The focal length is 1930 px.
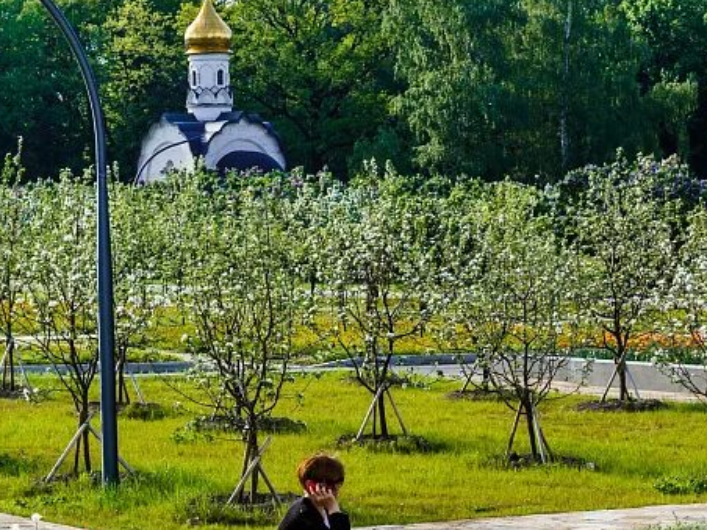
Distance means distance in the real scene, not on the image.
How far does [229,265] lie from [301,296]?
1080mm

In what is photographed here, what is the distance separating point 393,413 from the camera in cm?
2438

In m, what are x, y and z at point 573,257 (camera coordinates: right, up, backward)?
(2.93, 0.10, -25.75)

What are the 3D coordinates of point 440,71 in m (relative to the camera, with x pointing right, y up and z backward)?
(3.01, 6.73, -66.92)

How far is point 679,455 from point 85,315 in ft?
22.4

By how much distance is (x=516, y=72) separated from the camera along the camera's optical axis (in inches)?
2611

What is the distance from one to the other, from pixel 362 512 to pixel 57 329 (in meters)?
6.56

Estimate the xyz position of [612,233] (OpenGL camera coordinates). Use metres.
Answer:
(3.73, 0.45, -27.76)

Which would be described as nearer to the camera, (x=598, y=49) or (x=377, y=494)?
(x=377, y=494)

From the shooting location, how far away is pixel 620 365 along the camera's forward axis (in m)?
26.3

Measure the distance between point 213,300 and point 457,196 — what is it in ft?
89.7

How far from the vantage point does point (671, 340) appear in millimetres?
27826

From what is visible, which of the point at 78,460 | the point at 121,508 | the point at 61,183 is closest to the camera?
the point at 121,508

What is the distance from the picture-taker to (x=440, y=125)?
6666cm

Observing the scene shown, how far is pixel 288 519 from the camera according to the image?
1017 cm

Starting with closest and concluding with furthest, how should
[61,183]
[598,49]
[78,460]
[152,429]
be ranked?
[78,460], [152,429], [61,183], [598,49]

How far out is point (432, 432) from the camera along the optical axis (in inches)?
913

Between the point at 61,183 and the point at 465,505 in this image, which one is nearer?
the point at 465,505

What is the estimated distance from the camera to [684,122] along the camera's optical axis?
2919 inches

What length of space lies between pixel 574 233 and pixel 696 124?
45012mm

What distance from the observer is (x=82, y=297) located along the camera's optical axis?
70.5ft

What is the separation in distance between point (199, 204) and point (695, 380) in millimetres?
13312

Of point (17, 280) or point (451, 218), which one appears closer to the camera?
point (17, 280)
